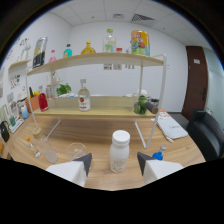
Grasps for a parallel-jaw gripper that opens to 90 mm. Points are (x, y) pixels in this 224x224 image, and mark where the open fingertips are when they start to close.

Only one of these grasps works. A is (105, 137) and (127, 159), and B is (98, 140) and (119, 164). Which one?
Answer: A

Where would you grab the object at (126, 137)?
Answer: [[107, 144], [133, 147]]

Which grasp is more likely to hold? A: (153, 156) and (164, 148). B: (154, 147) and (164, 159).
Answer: A

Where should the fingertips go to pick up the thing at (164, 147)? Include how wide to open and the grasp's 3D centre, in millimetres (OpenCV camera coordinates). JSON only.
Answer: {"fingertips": [[159, 160], [160, 146]], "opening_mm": 62, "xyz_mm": [149, 126, 221]}

